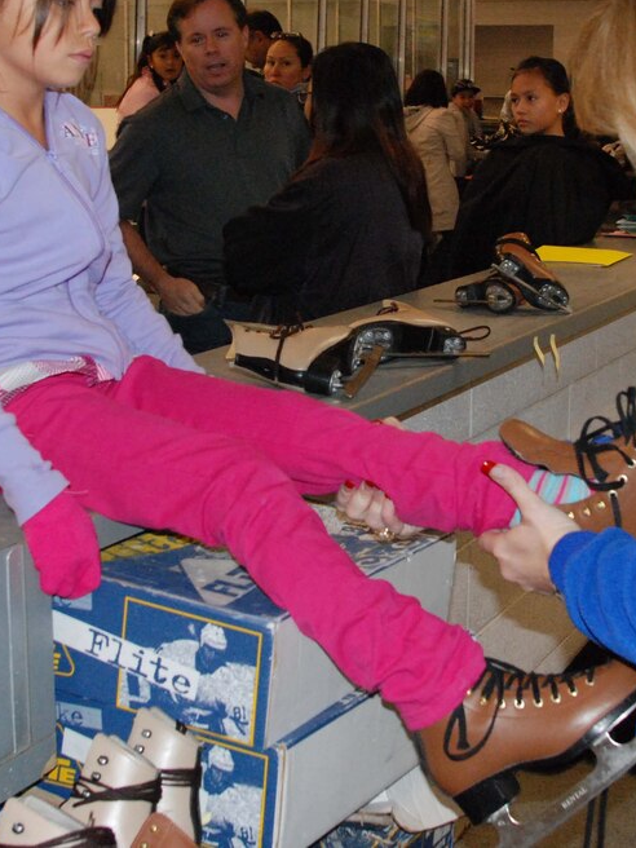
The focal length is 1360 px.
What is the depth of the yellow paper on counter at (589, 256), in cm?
427.3
